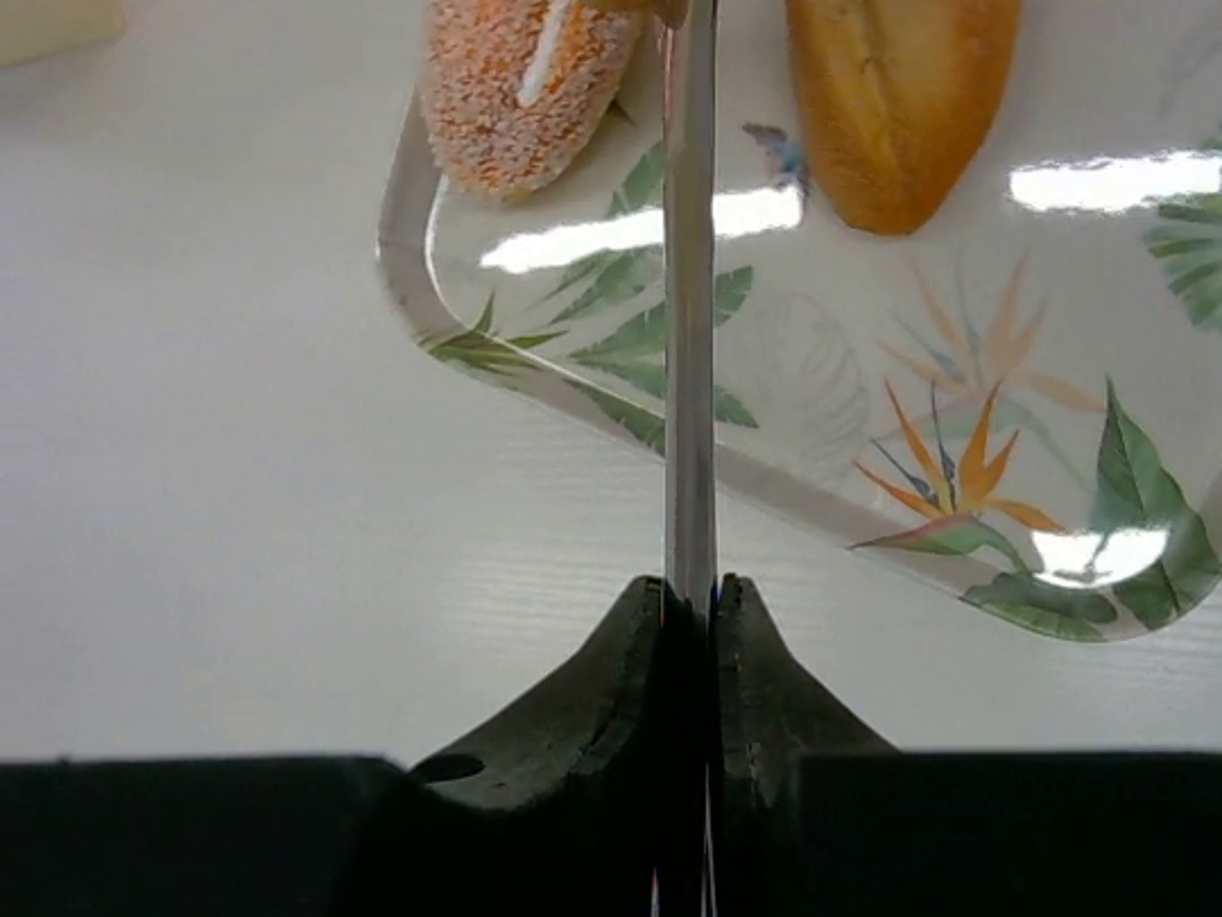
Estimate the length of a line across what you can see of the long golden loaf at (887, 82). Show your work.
Actual size: about 5.7 cm
Edge pixels: (795, 82), (1005, 82)
Size in pixels = 1005 - 795 = 210 px
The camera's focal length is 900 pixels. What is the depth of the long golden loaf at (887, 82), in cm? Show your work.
Depth = focal length * actual size / size in pixels = 900 * 5.7 / 210 = 24.4 cm
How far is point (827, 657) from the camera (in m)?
0.318
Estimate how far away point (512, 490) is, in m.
0.336
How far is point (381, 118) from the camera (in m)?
0.323
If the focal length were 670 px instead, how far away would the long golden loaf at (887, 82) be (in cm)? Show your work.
Depth = focal length * actual size / size in pixels = 670 * 5.7 / 210 = 18.2 cm
